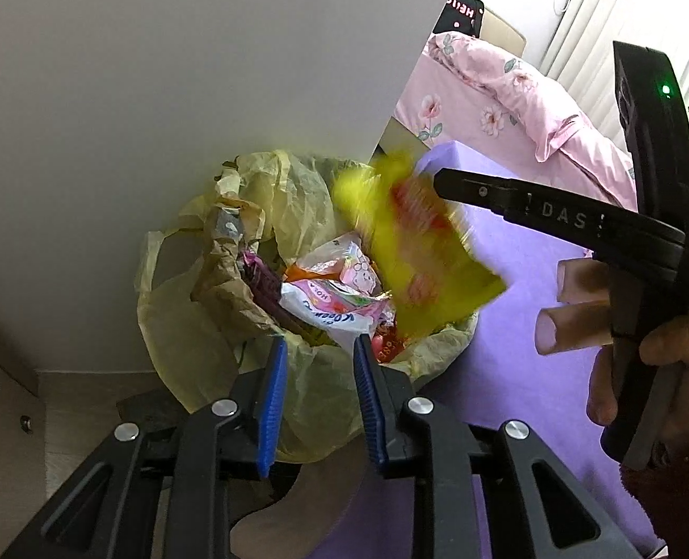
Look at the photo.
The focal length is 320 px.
1. Ranking the surface at column 74, row 443 and the surface at column 242, row 471 by distance from the camera, which comes out farther? Answer in a sentence.
Of the two, the surface at column 74, row 443 and the surface at column 242, row 471, the farther is the surface at column 74, row 443.
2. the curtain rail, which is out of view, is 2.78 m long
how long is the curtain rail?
2.78 m
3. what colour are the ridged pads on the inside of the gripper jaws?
the pads are blue.
4. How far from the camera would you say the surface at column 149, row 112 is? Answer in a sentence.
The surface at column 149, row 112 has a depth from the camera of 18.6 centimetres.
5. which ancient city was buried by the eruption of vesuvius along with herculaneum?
pompeii
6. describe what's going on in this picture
a black gripper is held over an open plastic trash bag full of crumpled wrappers, and a blurry yellow and red packet is above the bag. there's a bed with pink floral bedding in the background and a plain pale panel on the left.
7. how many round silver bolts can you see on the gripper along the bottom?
four
8. Distance of the yellowish bag at column 196, row 350 from the lens? Answer in a sentence.
The yellowish bag at column 196, row 350 appears at a camera distance of 22.1 centimetres.
